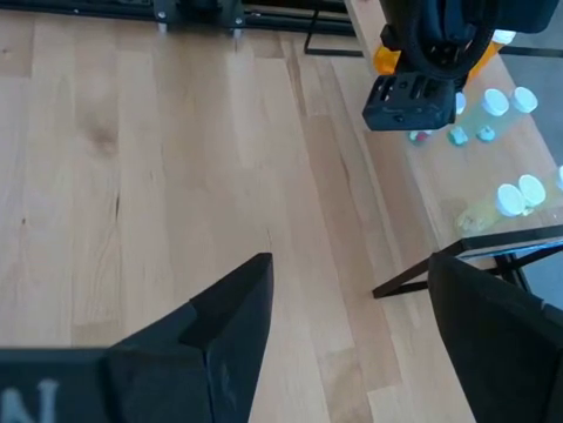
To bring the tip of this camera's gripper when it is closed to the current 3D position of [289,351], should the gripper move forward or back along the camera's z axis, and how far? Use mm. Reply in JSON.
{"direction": "forward", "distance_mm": 304}

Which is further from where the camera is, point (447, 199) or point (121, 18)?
point (121, 18)

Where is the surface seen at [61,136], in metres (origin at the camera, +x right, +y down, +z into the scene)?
(-0.254, -0.087, 0.456)

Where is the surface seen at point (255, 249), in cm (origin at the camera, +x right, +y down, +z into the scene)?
(-3.0, 4.5, 45.1)

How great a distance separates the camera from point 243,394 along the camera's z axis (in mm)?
84

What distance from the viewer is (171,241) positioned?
433mm

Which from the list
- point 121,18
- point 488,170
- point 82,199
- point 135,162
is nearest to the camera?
point 488,170

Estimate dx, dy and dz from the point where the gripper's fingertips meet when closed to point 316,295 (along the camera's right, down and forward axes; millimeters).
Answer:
(23, 81, 337)

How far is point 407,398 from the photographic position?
0.42m

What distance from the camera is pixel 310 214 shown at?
48.7 centimetres

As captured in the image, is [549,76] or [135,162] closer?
[135,162]

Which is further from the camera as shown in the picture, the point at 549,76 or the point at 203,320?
the point at 549,76

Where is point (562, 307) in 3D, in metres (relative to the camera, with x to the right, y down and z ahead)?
(1.232, 0.420, 1.558)

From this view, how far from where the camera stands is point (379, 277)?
47.2cm

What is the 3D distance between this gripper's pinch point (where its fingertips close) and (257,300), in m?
0.03

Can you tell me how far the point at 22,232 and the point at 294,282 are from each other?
29.1 cm

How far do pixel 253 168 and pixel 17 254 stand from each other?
0.27 metres

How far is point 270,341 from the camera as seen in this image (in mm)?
413

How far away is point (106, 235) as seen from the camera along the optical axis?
16.59 inches

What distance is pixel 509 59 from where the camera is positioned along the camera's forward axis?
7.235 feet

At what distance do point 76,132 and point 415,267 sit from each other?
0.41 metres

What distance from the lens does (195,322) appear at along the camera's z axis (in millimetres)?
67

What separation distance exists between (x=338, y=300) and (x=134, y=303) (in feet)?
0.74

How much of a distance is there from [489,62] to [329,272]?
33.6 centimetres

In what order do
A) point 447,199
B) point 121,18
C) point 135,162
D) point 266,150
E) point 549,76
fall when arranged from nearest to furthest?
point 447,199
point 135,162
point 266,150
point 121,18
point 549,76

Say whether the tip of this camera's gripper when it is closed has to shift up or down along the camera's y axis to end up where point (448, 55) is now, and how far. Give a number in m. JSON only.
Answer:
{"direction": "up", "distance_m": 0.124}

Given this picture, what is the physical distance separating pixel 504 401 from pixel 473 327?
0.048 feet
